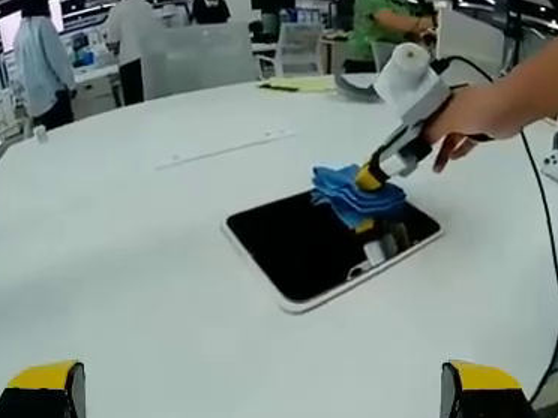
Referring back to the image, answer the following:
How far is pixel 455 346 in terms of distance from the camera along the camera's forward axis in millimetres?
234

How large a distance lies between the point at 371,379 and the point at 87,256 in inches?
13.41

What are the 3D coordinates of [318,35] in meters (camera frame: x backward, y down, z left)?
(-2.782, -1.719, -0.418)

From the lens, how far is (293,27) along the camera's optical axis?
2.606 metres

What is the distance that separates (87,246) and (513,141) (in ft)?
3.436

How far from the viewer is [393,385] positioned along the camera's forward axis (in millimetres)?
210

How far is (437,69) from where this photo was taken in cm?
29.0

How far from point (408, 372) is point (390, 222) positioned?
0.202 meters

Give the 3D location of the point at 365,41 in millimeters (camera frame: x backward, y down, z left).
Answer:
(-1549, -938, -493)

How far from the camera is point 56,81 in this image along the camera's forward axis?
1716mm

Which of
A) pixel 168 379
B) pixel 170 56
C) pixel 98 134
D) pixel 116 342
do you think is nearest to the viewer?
pixel 168 379

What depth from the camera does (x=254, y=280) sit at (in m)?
0.310

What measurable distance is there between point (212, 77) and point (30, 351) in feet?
3.867

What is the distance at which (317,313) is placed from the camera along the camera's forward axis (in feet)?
0.903

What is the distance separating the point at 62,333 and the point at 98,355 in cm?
5.5

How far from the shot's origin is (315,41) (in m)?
2.806

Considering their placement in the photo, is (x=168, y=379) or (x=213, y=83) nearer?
(x=168, y=379)

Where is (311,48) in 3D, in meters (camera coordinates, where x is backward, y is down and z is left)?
(-2.834, -1.582, -0.340)

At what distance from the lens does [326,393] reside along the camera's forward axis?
0.208 metres

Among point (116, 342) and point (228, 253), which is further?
point (228, 253)

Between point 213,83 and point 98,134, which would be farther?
point 213,83

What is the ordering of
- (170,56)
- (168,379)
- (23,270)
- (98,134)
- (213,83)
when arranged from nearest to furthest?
(168,379) → (23,270) → (98,134) → (170,56) → (213,83)

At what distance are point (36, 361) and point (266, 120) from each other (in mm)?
675
